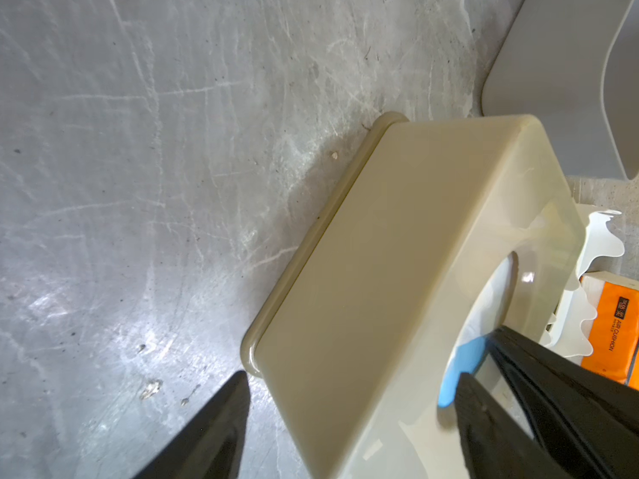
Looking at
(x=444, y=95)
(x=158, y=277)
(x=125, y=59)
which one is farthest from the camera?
(x=444, y=95)

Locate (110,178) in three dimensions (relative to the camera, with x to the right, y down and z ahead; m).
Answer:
(-0.095, -0.027, 0.140)

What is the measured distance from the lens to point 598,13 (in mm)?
164

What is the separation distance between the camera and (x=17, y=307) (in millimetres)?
138

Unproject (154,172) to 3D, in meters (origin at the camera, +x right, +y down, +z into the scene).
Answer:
(-0.079, -0.031, 0.147)

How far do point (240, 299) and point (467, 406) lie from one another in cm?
13.3

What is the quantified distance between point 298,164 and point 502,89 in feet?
0.582

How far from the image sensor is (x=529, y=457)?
59 mm

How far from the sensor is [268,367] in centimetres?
17.3

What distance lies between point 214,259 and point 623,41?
0.419 m

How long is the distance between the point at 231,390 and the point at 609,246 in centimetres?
48.9

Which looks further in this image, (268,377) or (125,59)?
(268,377)

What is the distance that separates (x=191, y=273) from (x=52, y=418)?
85 mm

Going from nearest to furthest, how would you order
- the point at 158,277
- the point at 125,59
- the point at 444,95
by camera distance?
the point at 125,59 → the point at 158,277 → the point at 444,95

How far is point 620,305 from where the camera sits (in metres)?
0.345

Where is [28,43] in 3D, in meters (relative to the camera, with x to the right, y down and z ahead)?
(-0.112, -0.072, 0.120)

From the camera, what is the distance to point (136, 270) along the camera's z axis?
153 millimetres

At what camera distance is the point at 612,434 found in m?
0.106

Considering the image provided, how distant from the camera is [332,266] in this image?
176mm

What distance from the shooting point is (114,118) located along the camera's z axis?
0.136m

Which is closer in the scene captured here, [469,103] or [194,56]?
[194,56]

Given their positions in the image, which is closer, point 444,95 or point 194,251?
point 194,251

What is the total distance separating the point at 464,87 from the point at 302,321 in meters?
0.212
